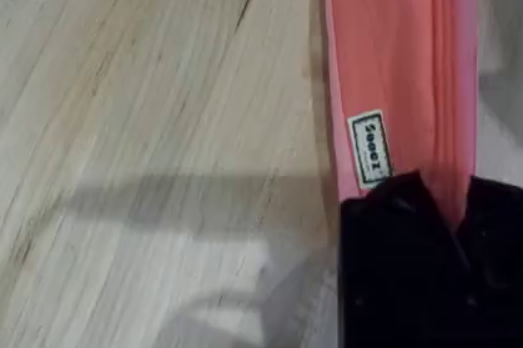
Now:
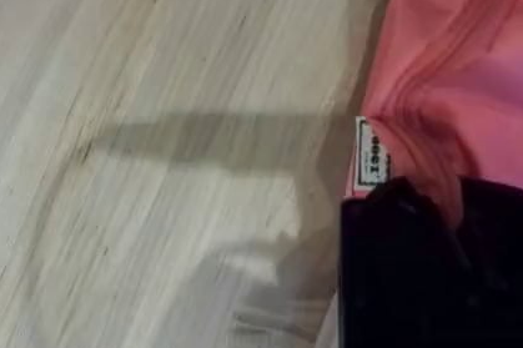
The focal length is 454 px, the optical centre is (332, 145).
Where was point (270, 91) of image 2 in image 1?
[214, 171]
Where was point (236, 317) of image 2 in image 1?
out of view
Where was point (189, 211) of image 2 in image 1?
[137, 302]
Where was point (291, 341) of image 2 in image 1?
out of view
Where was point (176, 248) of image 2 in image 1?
[125, 343]
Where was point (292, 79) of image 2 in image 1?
[235, 157]
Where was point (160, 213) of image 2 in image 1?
[106, 308]
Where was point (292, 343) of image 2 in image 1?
out of view
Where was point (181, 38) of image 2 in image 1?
[122, 127]
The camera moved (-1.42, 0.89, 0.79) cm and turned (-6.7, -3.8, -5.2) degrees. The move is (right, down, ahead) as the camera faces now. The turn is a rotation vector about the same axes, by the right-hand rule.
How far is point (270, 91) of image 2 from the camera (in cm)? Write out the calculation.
Same point in image 1: (214, 171)
Lens distortion: small
Without the rotation = (214, 171) rotated by (6.7, 3.8, 5.2) degrees = (246, 109)
Shift in x = 246 − 270 = -24 px
Pixels from centre = 246 − 332 = -86 px
Depth = (focal length × move right − pixels from centre × move ahead) ÷ shift = (454 × (-1.42) − (-86) × 0.79) ÷ (-24) = (-644.68 − (-67.94)) ÷ (-24) = -576.74 ÷ (-24) = 24.0 cm
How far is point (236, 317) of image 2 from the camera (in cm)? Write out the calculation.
Same point in image 1: out of view, so can't triangulate
Depth by eye ≈ 23.4 cm
